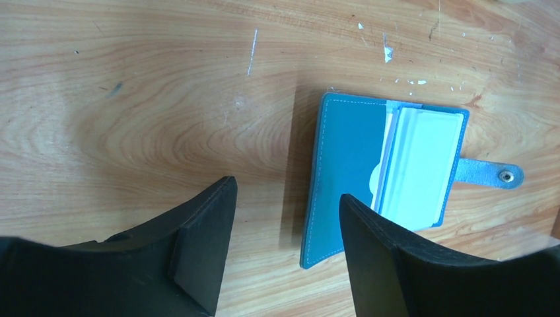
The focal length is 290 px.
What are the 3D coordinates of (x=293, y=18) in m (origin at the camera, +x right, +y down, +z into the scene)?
(0.004, -0.074, 0.146)

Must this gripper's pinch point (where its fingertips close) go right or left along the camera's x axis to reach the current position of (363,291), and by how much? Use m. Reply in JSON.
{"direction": "right", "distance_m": 0.030}

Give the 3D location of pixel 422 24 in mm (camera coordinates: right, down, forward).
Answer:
(93, -92, 191)

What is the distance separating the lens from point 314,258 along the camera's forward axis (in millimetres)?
172

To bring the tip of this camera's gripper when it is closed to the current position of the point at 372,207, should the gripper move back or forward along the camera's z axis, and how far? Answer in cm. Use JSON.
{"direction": "forward", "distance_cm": 4.9}

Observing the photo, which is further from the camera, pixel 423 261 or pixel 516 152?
pixel 516 152

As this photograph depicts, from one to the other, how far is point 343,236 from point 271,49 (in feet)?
0.33

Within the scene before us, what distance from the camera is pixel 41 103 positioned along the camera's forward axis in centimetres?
10.7

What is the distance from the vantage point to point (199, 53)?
0.424 feet

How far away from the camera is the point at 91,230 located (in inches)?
4.97

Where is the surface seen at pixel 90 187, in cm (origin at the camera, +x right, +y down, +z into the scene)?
(-8.4, 1.1, 12.2)

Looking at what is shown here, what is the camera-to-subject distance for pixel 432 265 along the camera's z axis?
59 millimetres

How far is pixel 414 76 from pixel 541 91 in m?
0.21

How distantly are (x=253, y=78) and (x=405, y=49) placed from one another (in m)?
0.11

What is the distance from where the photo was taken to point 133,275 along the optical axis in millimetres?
63

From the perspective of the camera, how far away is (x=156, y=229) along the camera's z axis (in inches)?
3.47

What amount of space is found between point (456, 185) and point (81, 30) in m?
0.29

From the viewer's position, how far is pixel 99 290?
2.15 inches

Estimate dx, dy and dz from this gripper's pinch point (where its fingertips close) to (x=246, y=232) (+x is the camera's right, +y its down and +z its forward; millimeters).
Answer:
(-22, 23, 16)

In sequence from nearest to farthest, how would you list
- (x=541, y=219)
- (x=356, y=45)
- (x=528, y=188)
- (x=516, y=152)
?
(x=356, y=45) → (x=516, y=152) → (x=528, y=188) → (x=541, y=219)

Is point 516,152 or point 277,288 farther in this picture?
point 516,152

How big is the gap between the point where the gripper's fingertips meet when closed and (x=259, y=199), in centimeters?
2.1

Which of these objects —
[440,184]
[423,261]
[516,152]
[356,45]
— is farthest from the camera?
[516,152]

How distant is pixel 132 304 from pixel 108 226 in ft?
0.26

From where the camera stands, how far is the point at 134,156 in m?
0.13

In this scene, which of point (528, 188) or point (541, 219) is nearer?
point (528, 188)

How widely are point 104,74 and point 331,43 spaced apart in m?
0.11
